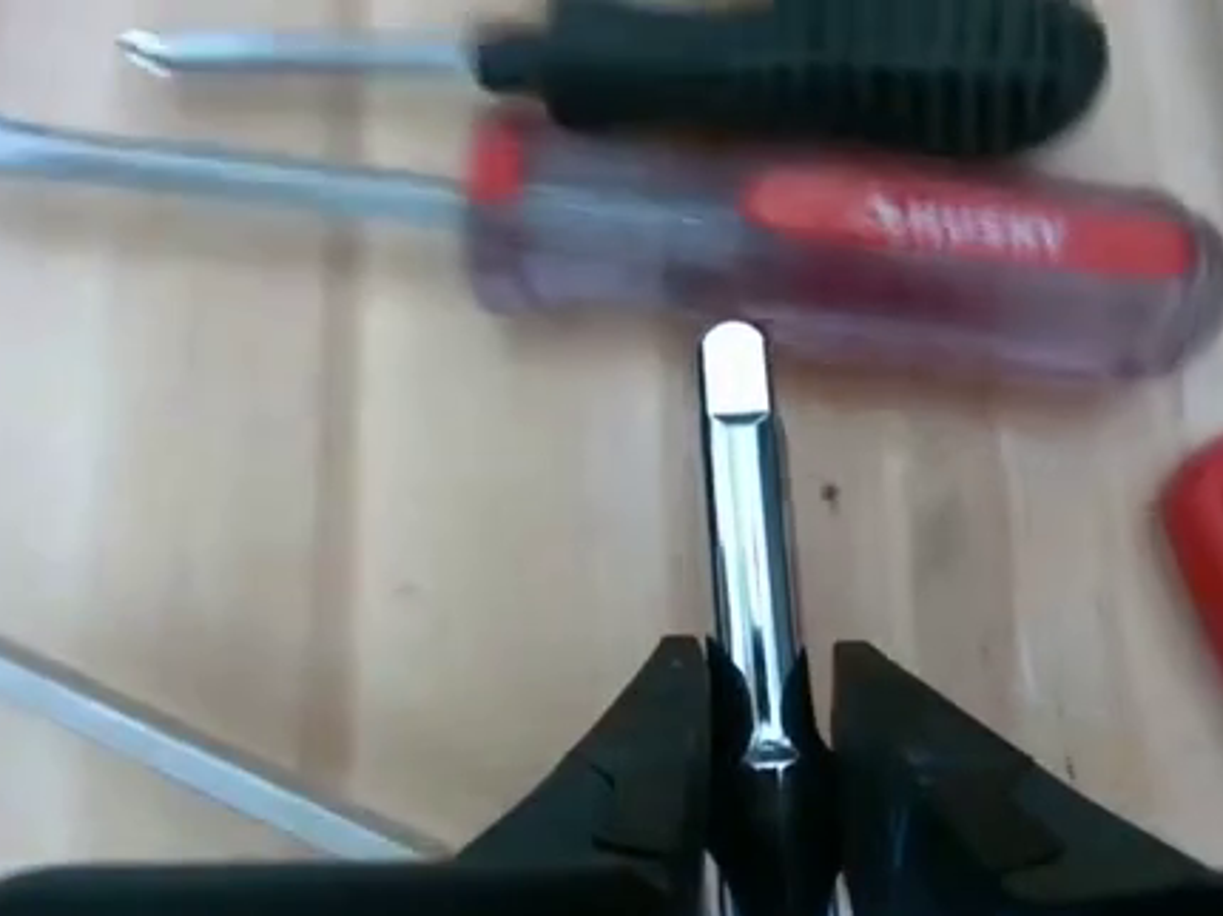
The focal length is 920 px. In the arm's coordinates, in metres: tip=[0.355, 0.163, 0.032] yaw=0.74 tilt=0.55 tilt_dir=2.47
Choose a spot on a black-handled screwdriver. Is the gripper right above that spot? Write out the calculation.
Black-handled screwdriver: pixel (829, 69)
Spot straight below the gripper: (775, 674)
Offset right in the image ~ 0.009 m
Offset up in the image ~ 0.084 m
Image right, in the arm's axes = (cos(yaw), sin(yaw)) = (cos(0.74), sin(0.74)) = (0.738, 0.674)
Image up, in the arm's axes = (-sin(yaw), cos(yaw)) = (-0.674, 0.738)
Move = offset right * image right + offset up * image up = 0.009 * (0.738, 0.674) + 0.084 * (-0.674, 0.738) = (-0.050, 0.068) m
Target = tip + move = (0.355, 0.163) + (-0.050, 0.068) = (0.305, 0.231) m
Length of the move = sqrt((-0.050)**2 + 0.068**2) = 0.084 m
Lined up (within 0.02 m)? 0.084 >= 0.02, so no
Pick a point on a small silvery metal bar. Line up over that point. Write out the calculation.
Small silvery metal bar: pixel (740, 513)
Spot straight below the gripper: (775, 674)
Offset right in the image ~ -0.004 m
Offset up in the image ~ 0.017 m
Image right, in the arm's axes = (cos(yaw), sin(yaw)) = (cos(0.74), sin(0.74)) = (0.738, 0.674)
Image up, in the arm's axes = (-sin(yaw), cos(yaw)) = (-0.674, 0.738)
Move = offset right * image right + offset up * image up = -0.004 * (0.738, 0.674) + 0.017 * (-0.674, 0.738) = (-0.014, 0.010) m
Target = tip + move = (0.355, 0.163) + (-0.014, 0.010) = (0.341, 0.173) m
Length of the move = sqrt((-0.014)**2 + 0.010**2) = 0.017 m
Lined up already (within 0.02 m)? 0.017 < 0.02, so yes
